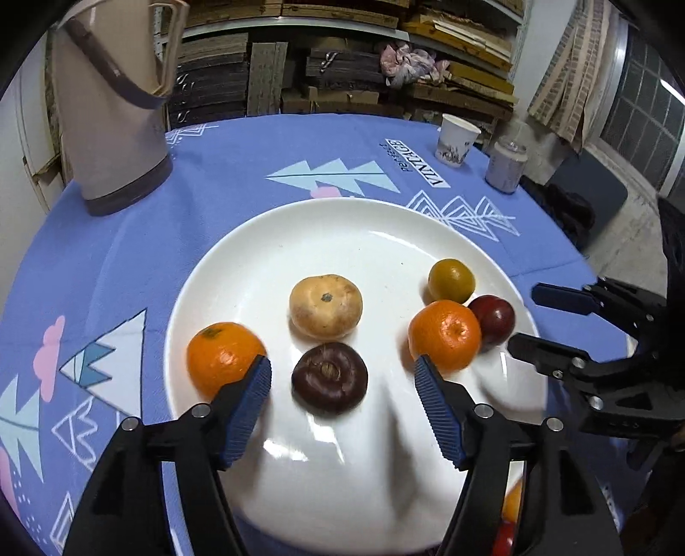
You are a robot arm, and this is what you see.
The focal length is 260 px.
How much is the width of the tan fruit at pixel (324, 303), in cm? 4.4
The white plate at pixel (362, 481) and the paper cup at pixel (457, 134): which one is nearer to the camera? white plate
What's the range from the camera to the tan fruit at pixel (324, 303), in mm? 151
